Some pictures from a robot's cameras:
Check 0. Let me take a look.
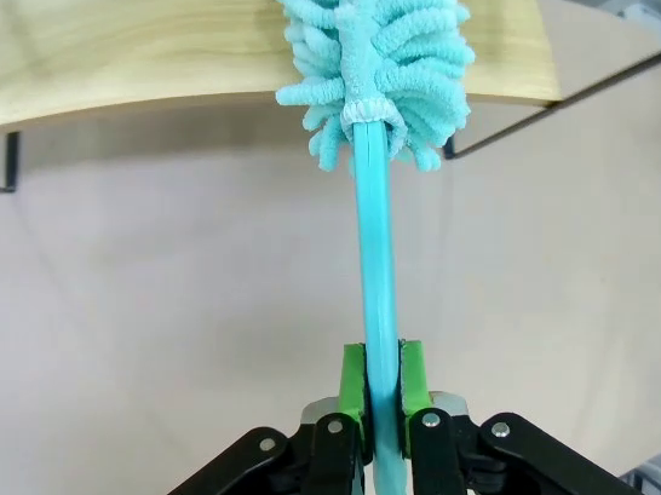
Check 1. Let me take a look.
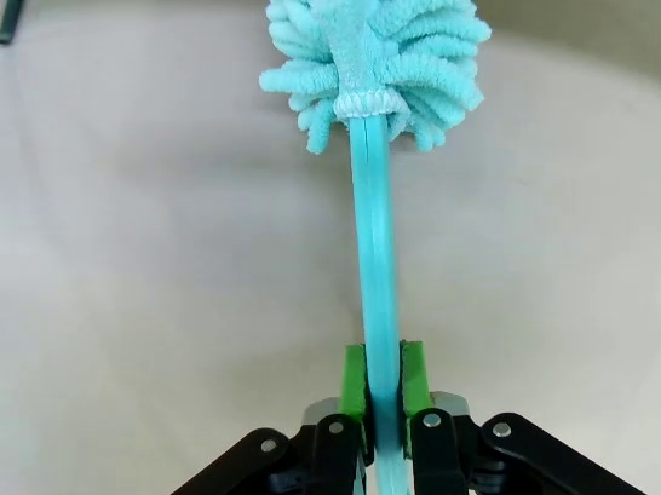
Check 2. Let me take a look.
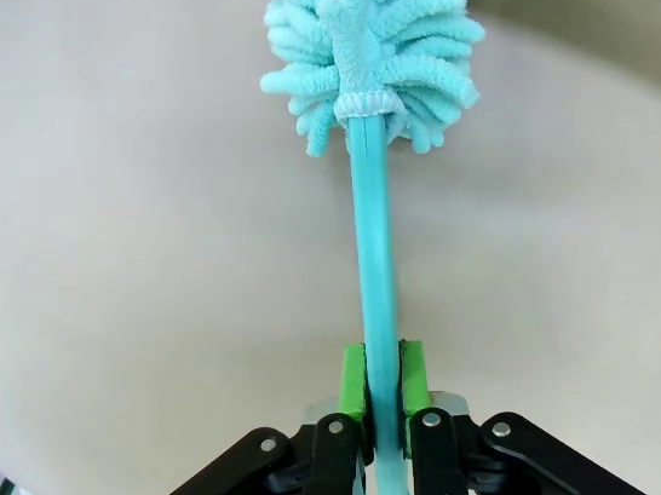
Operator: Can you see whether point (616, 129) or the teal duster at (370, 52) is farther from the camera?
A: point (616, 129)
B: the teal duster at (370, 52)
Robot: A
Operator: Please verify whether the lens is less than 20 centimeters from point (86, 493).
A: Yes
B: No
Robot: B
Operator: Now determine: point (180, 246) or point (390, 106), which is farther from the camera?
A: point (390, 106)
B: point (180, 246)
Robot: B
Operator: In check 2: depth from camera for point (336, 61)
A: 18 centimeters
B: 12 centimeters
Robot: B
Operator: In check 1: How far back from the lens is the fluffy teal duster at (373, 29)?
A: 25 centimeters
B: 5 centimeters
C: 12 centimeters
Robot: C
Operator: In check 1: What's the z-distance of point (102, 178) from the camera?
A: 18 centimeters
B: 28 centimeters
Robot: A
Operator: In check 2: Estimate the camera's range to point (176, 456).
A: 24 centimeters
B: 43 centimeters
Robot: A
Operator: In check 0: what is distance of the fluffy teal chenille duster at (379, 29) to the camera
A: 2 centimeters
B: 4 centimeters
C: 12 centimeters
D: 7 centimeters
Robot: C
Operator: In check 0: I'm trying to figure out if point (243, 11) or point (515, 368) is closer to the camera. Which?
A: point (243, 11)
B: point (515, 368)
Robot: A
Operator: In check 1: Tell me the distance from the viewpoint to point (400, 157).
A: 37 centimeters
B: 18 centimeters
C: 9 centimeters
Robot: B
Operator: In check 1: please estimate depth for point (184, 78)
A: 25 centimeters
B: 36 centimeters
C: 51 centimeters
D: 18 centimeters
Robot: D
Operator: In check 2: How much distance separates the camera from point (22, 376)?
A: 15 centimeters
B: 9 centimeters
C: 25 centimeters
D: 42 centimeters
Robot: C
